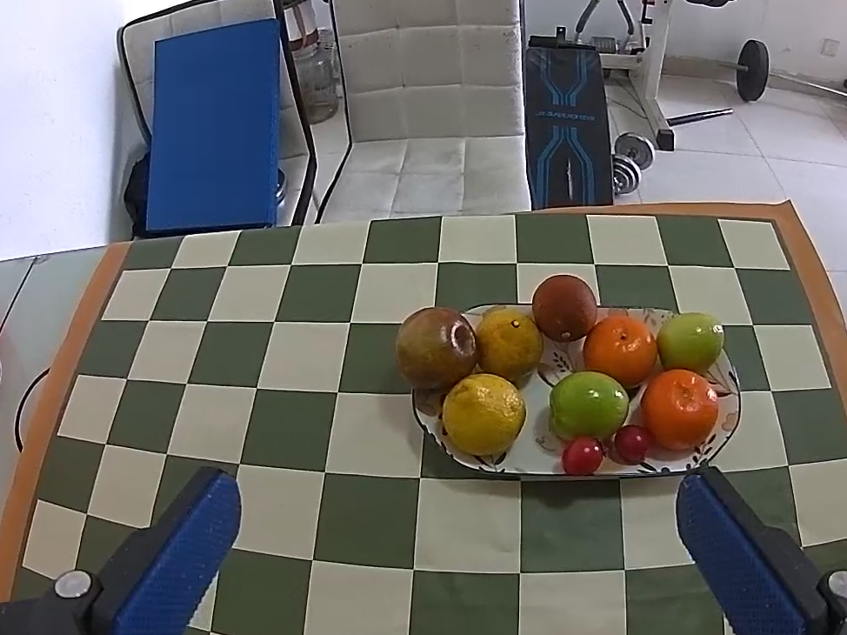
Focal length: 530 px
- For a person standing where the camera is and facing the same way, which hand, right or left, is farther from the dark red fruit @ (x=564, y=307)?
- Left.
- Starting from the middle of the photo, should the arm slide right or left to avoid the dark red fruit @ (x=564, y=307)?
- Left.
